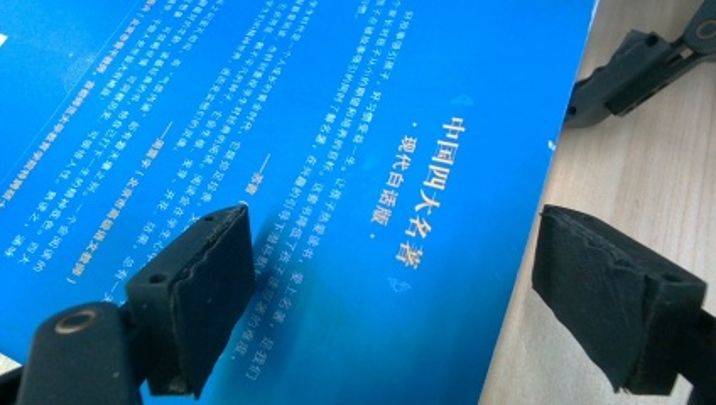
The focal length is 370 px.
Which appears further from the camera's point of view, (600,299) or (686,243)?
(686,243)

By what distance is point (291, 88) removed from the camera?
0.108m

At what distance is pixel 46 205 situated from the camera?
0.107 meters

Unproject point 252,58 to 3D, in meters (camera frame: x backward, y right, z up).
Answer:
(-0.114, -0.033, 0.045)

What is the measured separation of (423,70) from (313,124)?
0.034 m

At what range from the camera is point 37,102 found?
4.80 inches

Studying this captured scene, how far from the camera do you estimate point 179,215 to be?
0.333 ft

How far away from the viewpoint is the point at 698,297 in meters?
0.055

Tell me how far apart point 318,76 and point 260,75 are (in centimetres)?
1.8

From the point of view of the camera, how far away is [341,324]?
0.087 m

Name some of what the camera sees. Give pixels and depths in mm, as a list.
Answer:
- cover (338, 127): 101 mm

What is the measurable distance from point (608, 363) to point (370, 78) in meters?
0.086

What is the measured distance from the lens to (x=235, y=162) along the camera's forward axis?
0.104 m

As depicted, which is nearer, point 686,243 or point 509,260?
point 509,260

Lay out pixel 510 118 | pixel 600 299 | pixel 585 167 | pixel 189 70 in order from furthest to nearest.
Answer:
pixel 585 167 → pixel 189 70 → pixel 510 118 → pixel 600 299

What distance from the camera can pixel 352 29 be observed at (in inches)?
4.36

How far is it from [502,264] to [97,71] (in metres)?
0.141

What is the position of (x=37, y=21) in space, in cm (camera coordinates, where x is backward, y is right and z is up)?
(-14.1, -12.4, 7.0)
